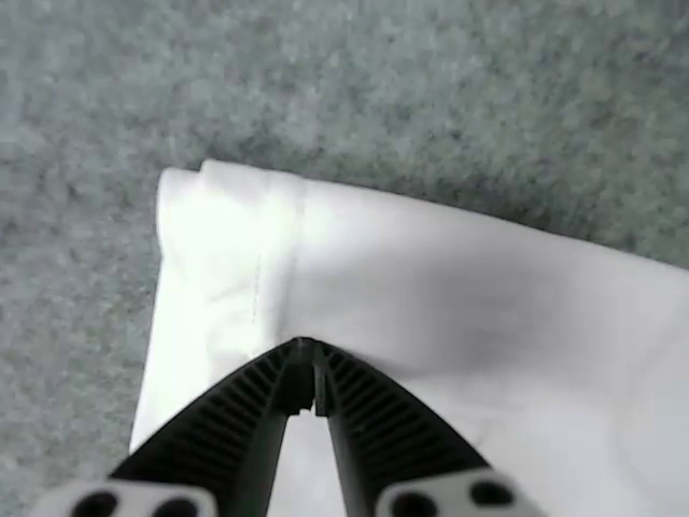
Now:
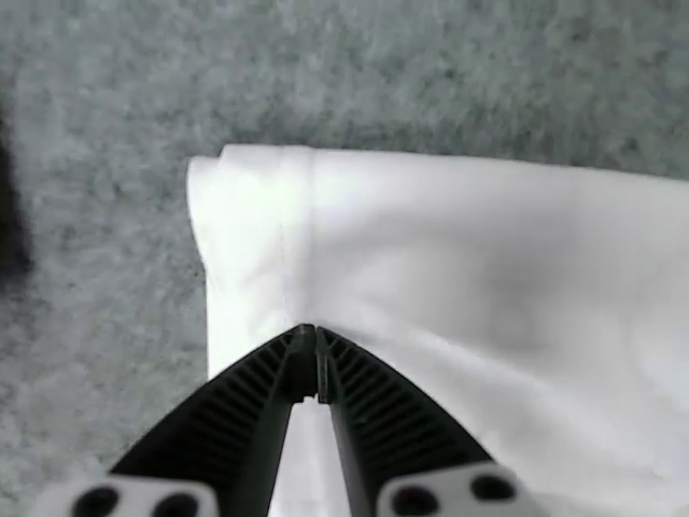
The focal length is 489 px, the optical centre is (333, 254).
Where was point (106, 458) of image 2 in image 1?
[26, 461]
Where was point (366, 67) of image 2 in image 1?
[368, 110]
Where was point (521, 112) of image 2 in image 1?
[523, 186]
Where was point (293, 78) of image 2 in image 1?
[285, 107]
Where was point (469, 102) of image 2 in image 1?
[472, 167]
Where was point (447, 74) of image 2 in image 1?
[453, 134]
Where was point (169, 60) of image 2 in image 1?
[149, 63]
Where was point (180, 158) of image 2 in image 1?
[147, 170]
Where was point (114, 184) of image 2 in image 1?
[68, 184]
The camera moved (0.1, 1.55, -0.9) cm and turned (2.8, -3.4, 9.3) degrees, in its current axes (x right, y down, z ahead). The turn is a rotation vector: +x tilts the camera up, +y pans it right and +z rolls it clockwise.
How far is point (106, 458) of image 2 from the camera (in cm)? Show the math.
Same point in image 1: (26, 461)
Lens distortion: small
Corrected for the turn = (26, 461) rotated by (-2.8, 3.4, -9.3) degrees = (97, 527)
Shift in y = 527 - 458 = 69 px
Pixels from centre = 527 - 254 = 273 px
Depth = (focal length * move down - pixels from centre * move ahead) / shift = (489 * 1.55 - 273 * (-0.9)) / 69 = (757.95 - (-245.7)) / 69 = 1003.65 / 69 = 14.5 cm
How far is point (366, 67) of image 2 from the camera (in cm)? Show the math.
Same point in image 1: (368, 110)
Lens distortion: small
Corrected for the turn = (368, 110) rotated by (-2.8, 3.4, -9.3) degrees = (375, 129)
Shift in y = 129 - 67 = 62 px
Pixels from centre = 129 - 254 = -125 px
Depth = (focal length * move down - pixels from centre * move ahead) / shift = (489 * 1.55 - (-125) * (-0.9)) / 62 = (757.95 - 112.5) / 62 = 645.45 / 62 = 10.4 cm
